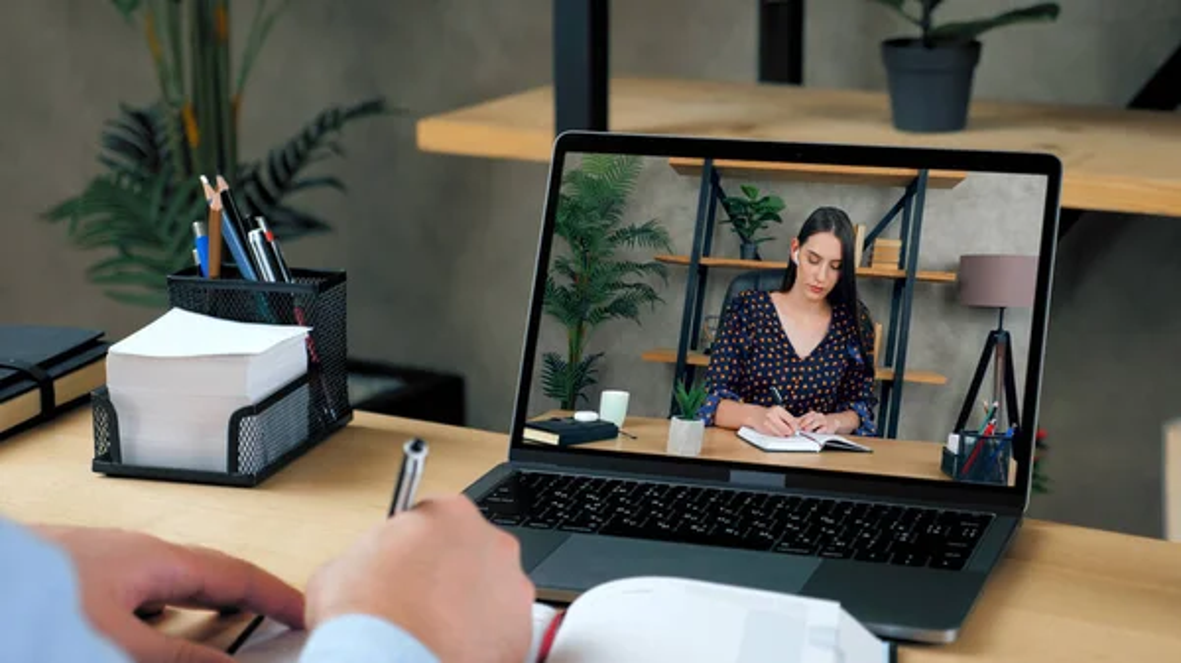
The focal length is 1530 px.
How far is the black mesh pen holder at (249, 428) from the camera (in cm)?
127.2
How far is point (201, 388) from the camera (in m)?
1.195
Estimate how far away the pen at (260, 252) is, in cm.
128.7
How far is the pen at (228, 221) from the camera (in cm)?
127.4
